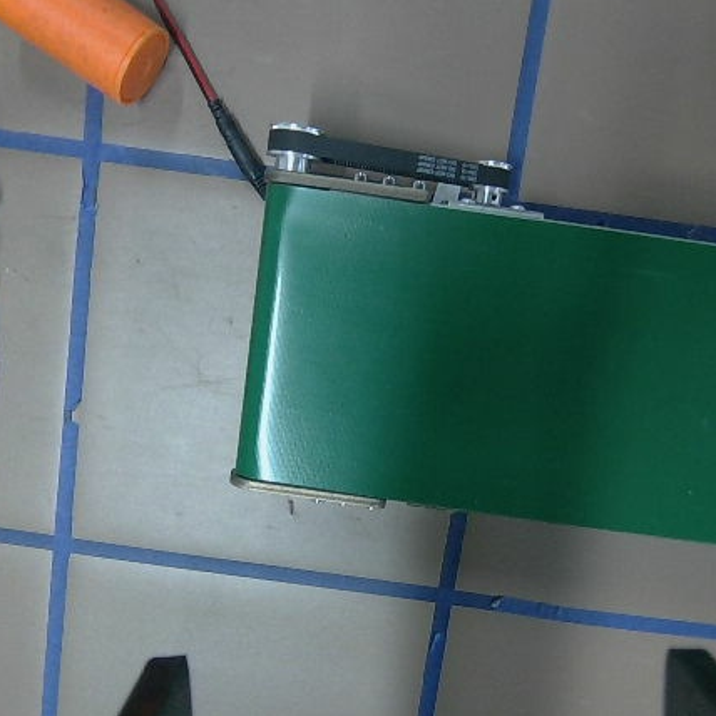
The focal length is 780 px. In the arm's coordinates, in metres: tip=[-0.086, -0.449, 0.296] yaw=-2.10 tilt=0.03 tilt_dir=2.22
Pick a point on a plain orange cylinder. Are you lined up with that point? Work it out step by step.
Plain orange cylinder: pixel (82, 27)
Going straight down, the gripper lands at: (394, 439)
Offset right in the image ≈ -0.154 m
Offset up in the image ≈ 0.208 m
Image right, in the arm's axes = (cos(yaw), sin(yaw)) = (cos(-2.10), sin(-2.10)) = (-0.505, -0.863)
Image up, in the arm's axes = (-sin(yaw), cos(yaw)) = (0.863, -0.505)
Move = offset right × image right + offset up × image up = -0.154 × (-0.505, -0.863) + 0.208 × (0.863, -0.505) = (0.257, 0.028) m
Target = tip + move = (-0.086, -0.449) + (0.257, 0.028) = (0.171, -0.421) m
Distance to move = √(0.257² + 0.028²) = 0.259 m
Lined up (within 0.02 m)? 0.259 ≥ 0.02, so no
